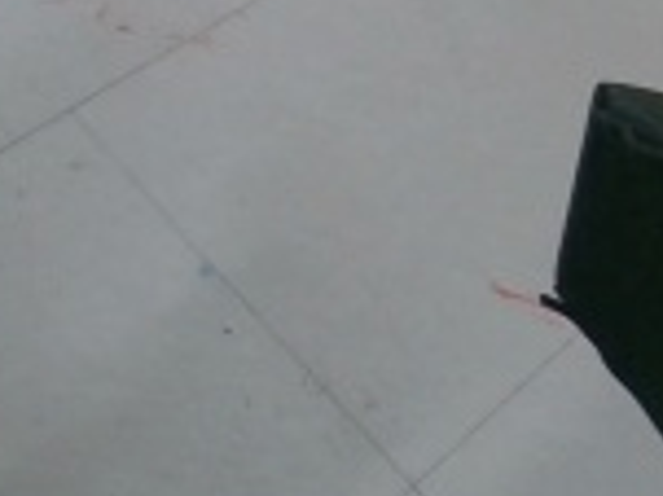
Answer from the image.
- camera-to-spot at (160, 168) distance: 17.7 cm
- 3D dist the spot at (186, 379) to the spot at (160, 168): 4.2 cm
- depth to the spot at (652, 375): 9.9 cm
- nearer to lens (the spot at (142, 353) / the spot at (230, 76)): the spot at (142, 353)
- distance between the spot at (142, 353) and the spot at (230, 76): 6.3 cm
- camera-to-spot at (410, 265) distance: 17.9 cm
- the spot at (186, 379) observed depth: 15.9 cm
